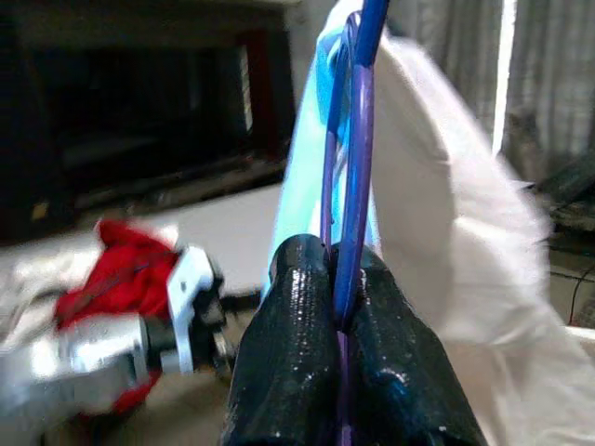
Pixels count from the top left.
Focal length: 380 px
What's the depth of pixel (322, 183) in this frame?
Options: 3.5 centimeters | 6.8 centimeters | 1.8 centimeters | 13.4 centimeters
13.4 centimeters
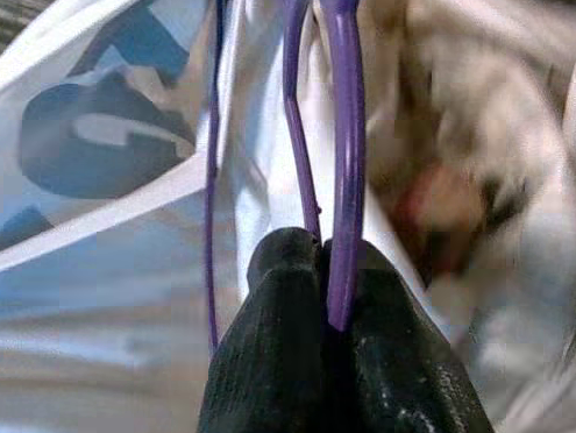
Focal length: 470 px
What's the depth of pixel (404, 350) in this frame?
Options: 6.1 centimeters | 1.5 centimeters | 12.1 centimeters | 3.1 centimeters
6.1 centimeters
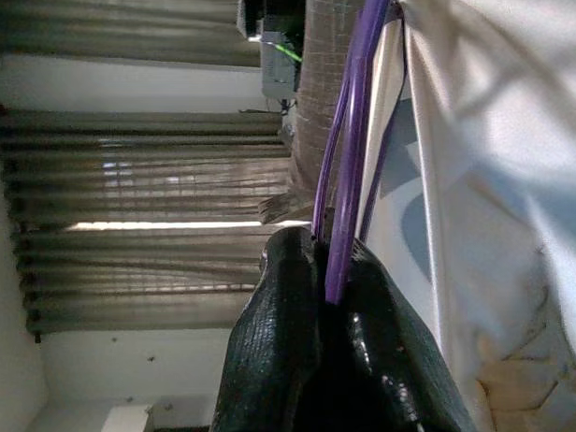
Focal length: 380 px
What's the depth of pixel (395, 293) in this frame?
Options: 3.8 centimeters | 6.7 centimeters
6.7 centimeters
